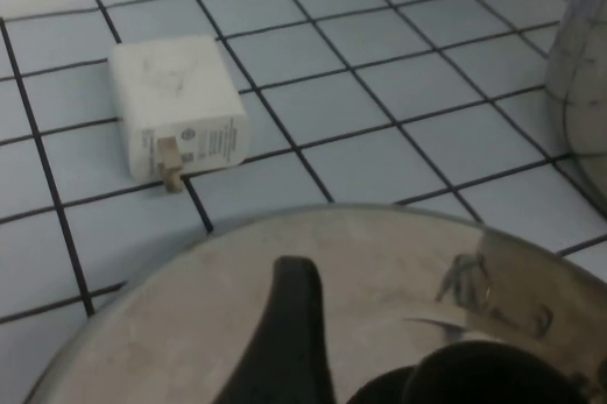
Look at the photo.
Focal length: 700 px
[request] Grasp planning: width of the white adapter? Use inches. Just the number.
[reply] 1.8
